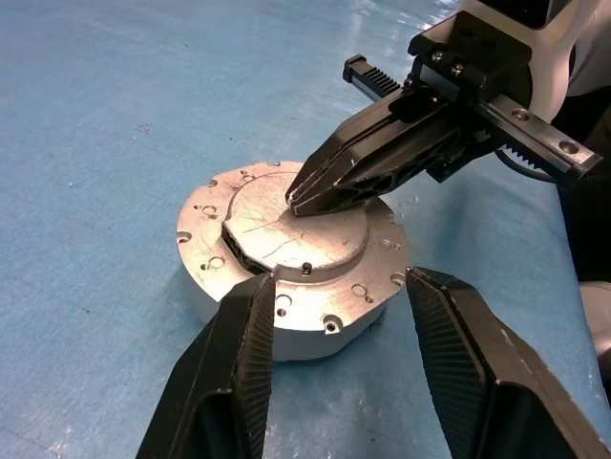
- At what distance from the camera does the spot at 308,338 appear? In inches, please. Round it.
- 5in
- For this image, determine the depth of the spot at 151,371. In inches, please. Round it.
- 6in
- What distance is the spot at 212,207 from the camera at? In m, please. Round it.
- 0.15m
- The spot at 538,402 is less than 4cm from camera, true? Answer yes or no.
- No
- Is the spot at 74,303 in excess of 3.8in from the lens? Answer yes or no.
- Yes
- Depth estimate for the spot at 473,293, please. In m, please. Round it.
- 0.08m
